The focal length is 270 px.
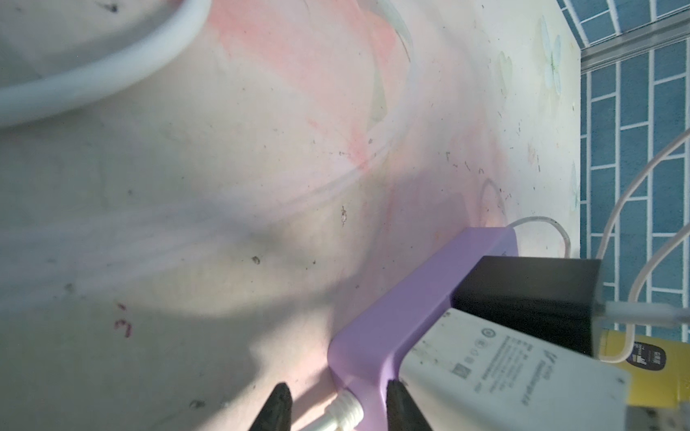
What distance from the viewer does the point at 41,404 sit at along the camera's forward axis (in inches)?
2.40

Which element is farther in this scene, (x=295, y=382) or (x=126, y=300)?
(x=295, y=382)

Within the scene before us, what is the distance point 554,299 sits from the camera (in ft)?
0.369

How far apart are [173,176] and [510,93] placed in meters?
0.307

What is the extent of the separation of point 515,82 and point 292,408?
334 millimetres

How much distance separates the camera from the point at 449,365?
0.098m

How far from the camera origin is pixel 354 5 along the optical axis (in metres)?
0.136

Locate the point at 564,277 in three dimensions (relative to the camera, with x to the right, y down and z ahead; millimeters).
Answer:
(100, 27, 126)

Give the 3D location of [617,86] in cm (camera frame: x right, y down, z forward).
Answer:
(50.3, -22.2, 53.3)

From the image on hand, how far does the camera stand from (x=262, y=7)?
10.3 cm

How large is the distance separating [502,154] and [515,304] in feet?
0.614

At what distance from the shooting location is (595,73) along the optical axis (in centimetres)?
55.4

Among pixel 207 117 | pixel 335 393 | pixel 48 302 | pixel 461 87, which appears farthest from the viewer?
pixel 461 87

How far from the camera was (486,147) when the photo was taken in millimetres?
241

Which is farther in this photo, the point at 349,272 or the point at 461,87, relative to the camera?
the point at 461,87

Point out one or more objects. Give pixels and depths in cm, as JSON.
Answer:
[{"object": "white adapter", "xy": [506, 374], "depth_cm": 9.2}, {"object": "black adapter", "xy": [527, 295], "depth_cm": 11.8}]

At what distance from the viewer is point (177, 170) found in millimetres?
83
